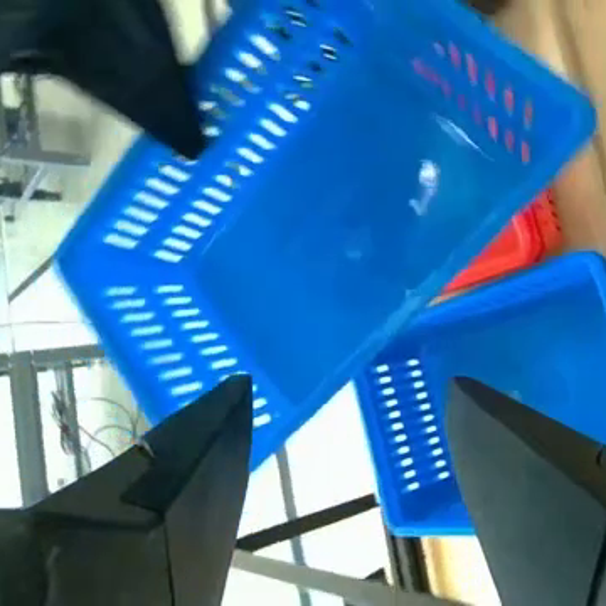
lifted basket (x, y): (x=324, y=221)
